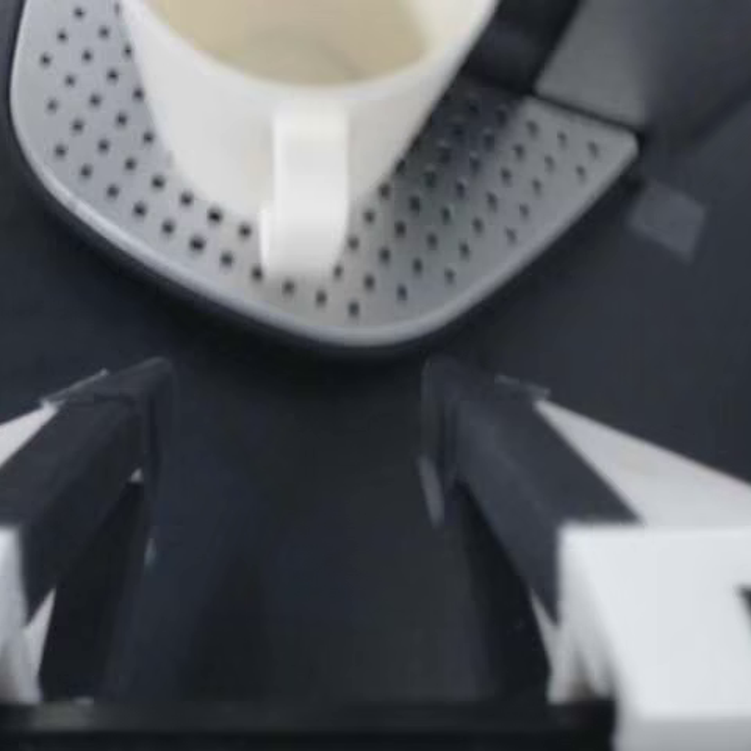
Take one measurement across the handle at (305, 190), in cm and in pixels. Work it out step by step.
Physical size ≈ 1.5 cm
Opposite edges: (272, 187), (350, 196)
Size in the image = √((350 − 272)² + (196 − 187)²) = 79 px
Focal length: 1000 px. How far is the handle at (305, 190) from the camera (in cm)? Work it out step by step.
Depth = focal length × physical size / size in the image = 1000 × 1.5 / 79 = 19.0 cm
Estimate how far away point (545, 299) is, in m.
0.306
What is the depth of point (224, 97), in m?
0.198
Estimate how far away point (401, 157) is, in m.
0.275
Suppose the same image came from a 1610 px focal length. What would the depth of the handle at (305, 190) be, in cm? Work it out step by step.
Depth = focal length × physical size / size in the image = 1610 × 1.5 / 79 = 30.6 cm
